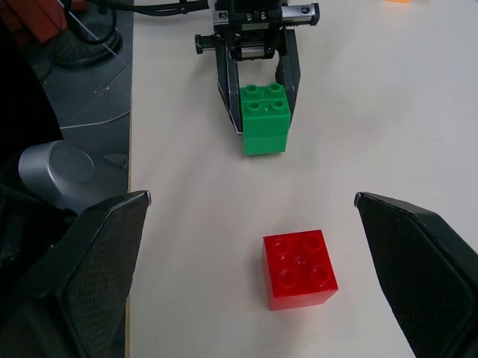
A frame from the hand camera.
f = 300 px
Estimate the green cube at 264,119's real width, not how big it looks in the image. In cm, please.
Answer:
Approximately 3.0 cm.
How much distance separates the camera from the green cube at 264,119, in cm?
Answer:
It's about 18.5 cm away.
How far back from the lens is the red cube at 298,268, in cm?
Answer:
Somewhere near 13.6 cm.
